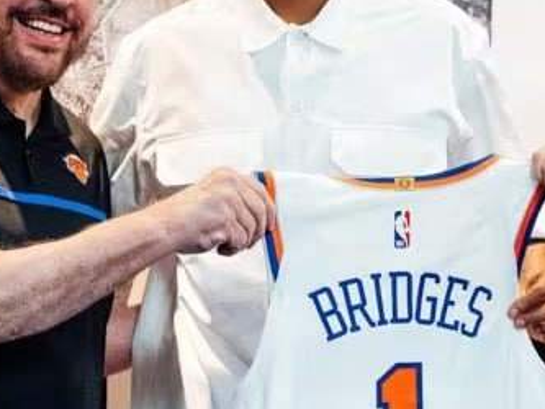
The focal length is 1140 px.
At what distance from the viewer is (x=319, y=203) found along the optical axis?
70.7 inches

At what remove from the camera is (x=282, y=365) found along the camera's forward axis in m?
1.79

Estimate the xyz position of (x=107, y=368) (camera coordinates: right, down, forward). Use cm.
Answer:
(-33, 33, 231)

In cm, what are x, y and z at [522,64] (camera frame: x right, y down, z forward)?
(59, -33, 270)

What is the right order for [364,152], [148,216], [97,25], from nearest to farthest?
[148,216] < [364,152] < [97,25]

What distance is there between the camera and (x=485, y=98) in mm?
2218

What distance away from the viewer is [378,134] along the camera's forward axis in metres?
2.12

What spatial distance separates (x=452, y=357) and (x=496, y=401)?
97mm

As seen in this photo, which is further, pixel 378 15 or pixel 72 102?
pixel 72 102

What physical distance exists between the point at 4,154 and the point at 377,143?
686 millimetres

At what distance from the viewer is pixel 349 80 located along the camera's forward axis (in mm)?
2154

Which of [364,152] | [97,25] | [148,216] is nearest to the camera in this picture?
[148,216]

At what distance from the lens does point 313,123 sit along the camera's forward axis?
213 centimetres

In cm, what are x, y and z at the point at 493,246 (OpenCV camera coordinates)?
(35, 7, 185)

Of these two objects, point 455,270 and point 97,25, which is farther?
point 97,25

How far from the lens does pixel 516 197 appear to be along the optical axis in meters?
1.83

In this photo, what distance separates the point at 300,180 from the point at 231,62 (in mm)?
479

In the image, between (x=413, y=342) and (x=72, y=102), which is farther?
(x=72, y=102)

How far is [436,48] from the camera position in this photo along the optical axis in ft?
7.19

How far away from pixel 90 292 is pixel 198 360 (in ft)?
1.69

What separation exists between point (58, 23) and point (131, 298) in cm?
91

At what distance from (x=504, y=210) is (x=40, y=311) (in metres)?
0.74

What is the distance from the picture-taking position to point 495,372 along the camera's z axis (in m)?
1.84
